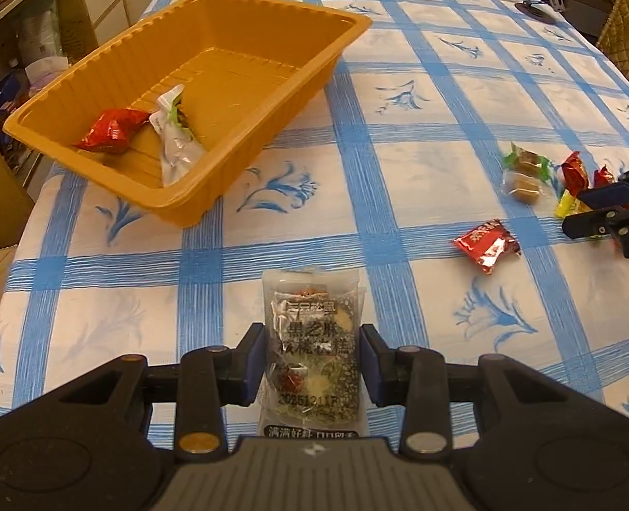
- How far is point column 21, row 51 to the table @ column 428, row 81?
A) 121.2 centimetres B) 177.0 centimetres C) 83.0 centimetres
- A
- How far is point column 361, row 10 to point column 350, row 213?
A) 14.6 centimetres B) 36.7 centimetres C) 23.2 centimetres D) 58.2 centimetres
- B
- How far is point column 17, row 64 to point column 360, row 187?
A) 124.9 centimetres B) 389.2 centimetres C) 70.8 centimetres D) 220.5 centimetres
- A
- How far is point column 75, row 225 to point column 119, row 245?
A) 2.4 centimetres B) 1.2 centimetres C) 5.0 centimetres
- C
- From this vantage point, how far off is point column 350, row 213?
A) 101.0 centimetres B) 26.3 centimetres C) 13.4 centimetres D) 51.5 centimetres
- B
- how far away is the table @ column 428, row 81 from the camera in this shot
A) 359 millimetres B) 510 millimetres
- A
